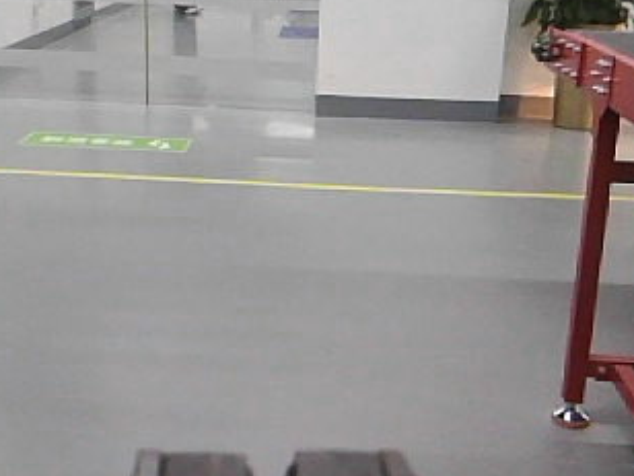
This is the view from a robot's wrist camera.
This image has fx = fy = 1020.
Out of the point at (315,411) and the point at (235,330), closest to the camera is the point at (315,411).
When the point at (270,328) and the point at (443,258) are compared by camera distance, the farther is the point at (443,258).
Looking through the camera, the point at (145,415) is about 207 cm away.
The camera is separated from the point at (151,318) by 257 cm.
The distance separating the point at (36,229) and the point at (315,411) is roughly 147 cm.
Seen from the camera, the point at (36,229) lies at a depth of 323 cm.
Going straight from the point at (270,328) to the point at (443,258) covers 78 cm.
